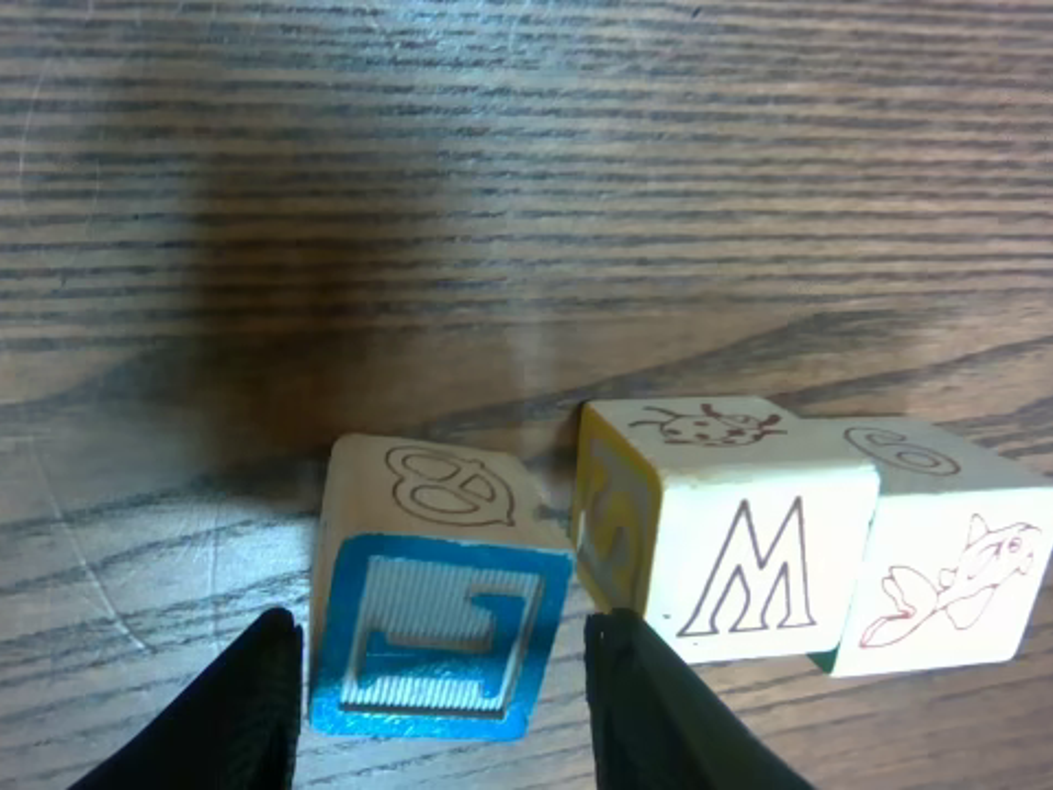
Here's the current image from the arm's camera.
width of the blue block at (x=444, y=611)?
It's about 1.1 inches across.
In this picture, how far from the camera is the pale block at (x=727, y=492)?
Depth: 3.5 inches.
